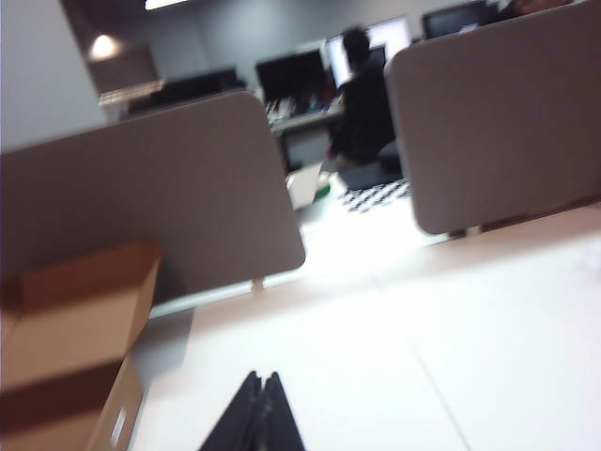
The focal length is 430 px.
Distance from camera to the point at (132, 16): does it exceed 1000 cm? No.
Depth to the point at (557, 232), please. The point at (557, 232) sits about 71 cm away.
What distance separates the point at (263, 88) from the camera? Maybe 380 cm.
